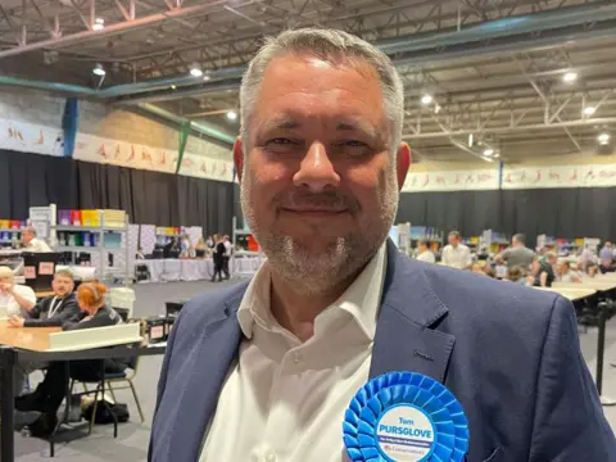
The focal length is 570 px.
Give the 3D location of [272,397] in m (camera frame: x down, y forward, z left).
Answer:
(0.28, 0.98, 0.06)

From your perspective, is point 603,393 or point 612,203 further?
point 612,203

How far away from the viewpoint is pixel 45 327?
4379 mm

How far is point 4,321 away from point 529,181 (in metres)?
19.6

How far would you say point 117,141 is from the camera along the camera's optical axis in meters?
16.3

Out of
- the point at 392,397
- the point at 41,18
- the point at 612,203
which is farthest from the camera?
the point at 612,203

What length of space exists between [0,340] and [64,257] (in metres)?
7.41

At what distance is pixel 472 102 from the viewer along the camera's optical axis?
15.5m

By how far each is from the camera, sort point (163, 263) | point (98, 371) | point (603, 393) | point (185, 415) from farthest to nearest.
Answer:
point (163, 263)
point (603, 393)
point (98, 371)
point (185, 415)

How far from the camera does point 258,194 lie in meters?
0.93

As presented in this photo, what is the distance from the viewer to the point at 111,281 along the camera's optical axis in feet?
40.2

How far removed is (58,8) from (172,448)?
459 inches

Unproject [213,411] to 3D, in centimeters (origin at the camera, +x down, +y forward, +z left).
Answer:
(32, 102, 17)

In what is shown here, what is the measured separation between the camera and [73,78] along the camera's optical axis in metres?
15.2

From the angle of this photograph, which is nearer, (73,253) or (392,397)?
(392,397)

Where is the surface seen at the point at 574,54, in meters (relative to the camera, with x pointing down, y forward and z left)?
(-3.62, 11.69, -5.46)

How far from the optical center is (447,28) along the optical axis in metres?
9.66

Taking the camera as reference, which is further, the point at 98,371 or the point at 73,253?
the point at 73,253

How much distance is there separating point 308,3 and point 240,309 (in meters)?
9.90

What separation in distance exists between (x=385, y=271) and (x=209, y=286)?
1268 centimetres

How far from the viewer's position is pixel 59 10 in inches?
426

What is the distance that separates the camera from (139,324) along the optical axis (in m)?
4.05

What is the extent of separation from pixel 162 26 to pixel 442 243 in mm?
13676
